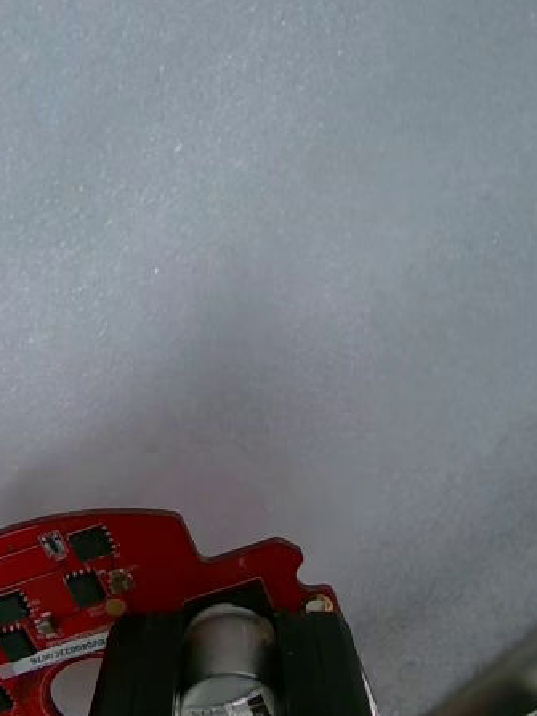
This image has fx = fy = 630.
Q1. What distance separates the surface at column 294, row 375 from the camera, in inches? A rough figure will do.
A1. The depth is 5 in.

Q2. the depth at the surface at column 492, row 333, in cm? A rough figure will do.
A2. Looks like 13 cm.

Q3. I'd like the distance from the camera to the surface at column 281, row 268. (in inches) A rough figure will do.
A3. Roughly 5 in from the viewpoint.

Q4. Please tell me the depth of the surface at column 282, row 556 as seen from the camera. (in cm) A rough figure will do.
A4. Around 11 cm.

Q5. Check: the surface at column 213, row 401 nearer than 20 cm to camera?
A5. Yep.

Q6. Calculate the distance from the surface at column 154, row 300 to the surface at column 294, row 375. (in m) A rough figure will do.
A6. I get 0.03 m.

